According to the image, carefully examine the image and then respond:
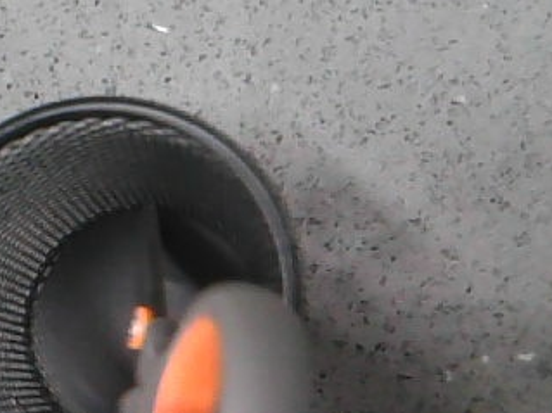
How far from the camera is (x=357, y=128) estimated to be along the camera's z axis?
0.289 metres

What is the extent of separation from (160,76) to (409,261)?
0.105 meters

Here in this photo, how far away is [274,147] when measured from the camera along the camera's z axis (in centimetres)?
28.7

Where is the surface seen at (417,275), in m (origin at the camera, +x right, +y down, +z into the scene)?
(0.046, 0.023, 0.279)

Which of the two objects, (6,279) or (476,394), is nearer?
(6,279)

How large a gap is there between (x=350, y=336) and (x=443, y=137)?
0.073 m

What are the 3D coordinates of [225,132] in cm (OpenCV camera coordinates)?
(-1.7, -2.5, 28.8)

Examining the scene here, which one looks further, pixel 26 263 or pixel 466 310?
pixel 466 310

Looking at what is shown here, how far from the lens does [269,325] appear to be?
0.326 feet

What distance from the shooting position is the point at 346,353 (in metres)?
0.273

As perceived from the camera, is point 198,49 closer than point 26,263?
No

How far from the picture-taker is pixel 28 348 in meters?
0.260

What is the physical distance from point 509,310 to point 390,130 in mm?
70

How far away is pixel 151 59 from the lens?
0.293 metres

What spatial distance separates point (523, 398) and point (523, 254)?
1.79 inches

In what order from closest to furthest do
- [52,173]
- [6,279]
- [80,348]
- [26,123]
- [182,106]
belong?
[26,123] → [52,173] → [6,279] → [80,348] → [182,106]

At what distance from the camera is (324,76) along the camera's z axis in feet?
0.961

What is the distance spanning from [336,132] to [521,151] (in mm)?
60

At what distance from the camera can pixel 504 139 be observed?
0.950ft

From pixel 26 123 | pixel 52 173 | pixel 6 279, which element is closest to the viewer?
pixel 26 123

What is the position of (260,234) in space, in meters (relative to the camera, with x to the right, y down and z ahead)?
(-0.004, 0.006, 0.191)

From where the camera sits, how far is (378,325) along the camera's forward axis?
27.6cm

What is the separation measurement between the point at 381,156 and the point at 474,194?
32 mm
